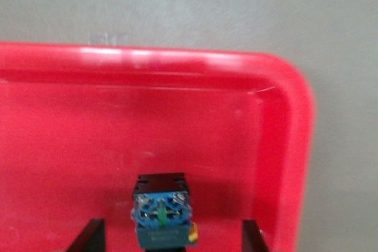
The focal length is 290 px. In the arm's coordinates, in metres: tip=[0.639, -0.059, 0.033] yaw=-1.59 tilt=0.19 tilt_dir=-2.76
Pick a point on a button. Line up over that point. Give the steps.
Button: pixel (163, 217)
Going straight down, the gripper lands at: (173, 219)
Error right in the picture ≈ -0.005 m
Error up in the picture ≈ 0.002 m
Picture right, in the arm's axes = (cos(yaw), sin(yaw)) = (cos(-1.59), sin(-1.59)) = (-0.019, -1.000)
Picture up, in the arm's axes = (-sin(yaw), cos(yaw)) = (1.000, -0.019)
Move = error right · picture right + error up · picture up = -0.005 · (-0.019, -1.000) + 0.002 · (1.000, -0.019) = (0.002, 0.005) m
Goal = tip + move = (0.639, -0.059) + (0.002, 0.005) = (0.641, -0.054) m
Distance to move = √(0.002² + 0.005²) = 0.005 m
Already lined up (within 0.02 m)? 0.005 < 0.02, so yes
